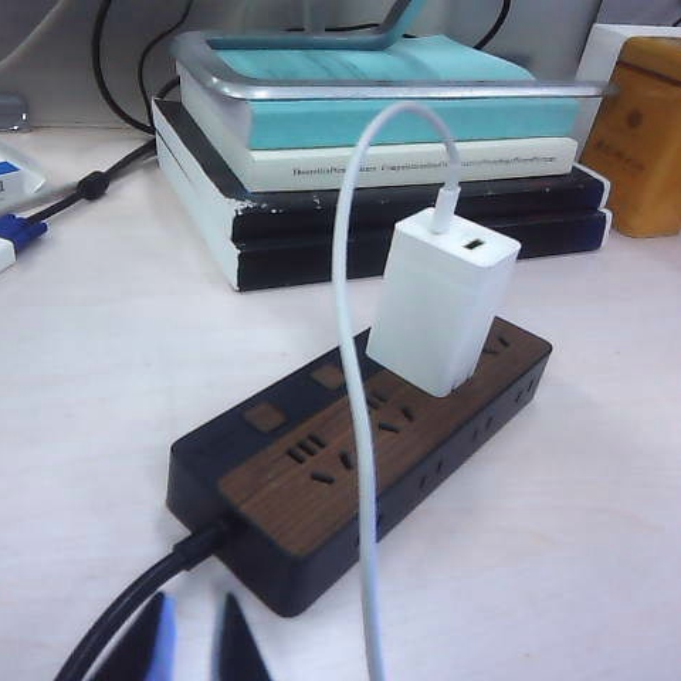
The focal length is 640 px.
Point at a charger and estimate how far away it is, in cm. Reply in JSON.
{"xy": [449, 277], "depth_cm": 25.1}
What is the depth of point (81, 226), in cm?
44.8
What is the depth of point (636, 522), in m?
0.276
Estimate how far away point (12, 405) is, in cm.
30.1
